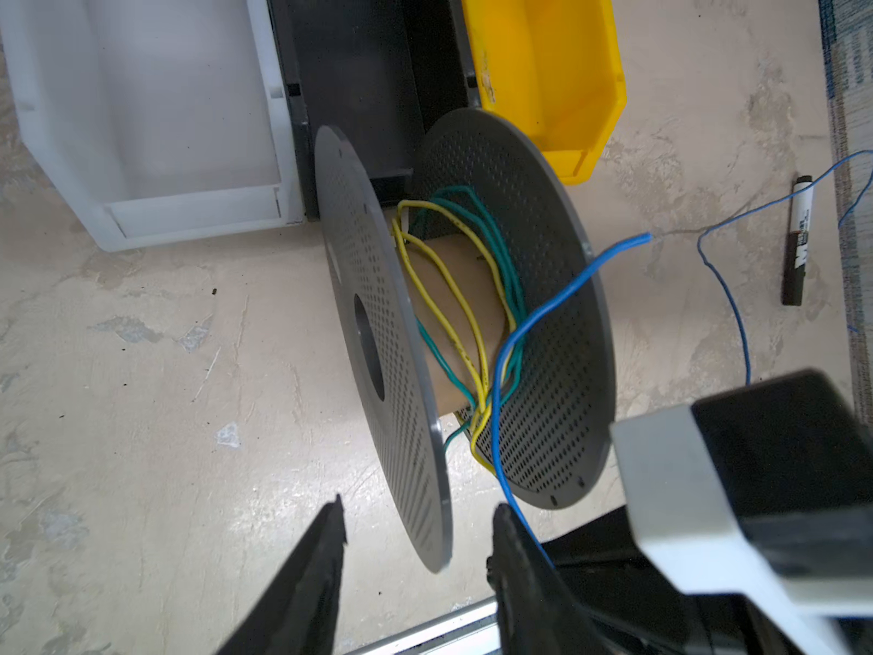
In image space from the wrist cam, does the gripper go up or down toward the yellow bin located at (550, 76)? up
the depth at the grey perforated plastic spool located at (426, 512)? 13.6 centimeters
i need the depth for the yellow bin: 32.7 centimeters
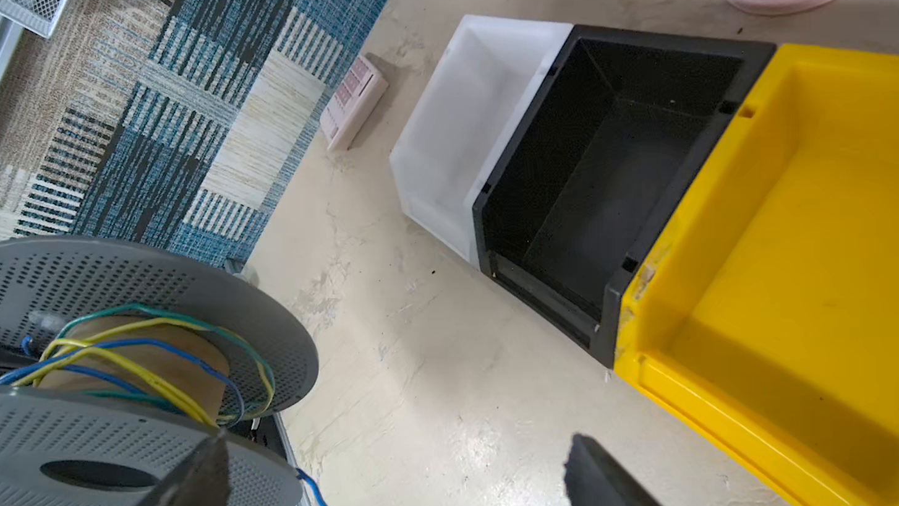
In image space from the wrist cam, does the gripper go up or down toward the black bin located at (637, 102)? up
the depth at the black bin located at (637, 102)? 32.7 centimeters
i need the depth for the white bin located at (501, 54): 39.5 centimeters
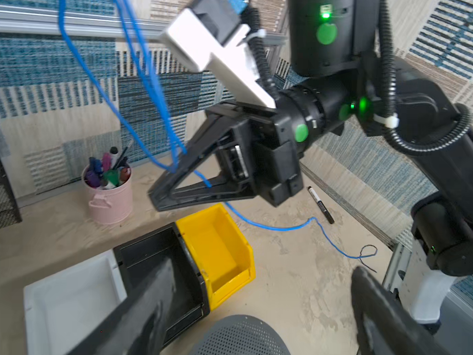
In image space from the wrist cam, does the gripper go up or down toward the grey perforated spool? down
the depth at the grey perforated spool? 40.8 centimeters
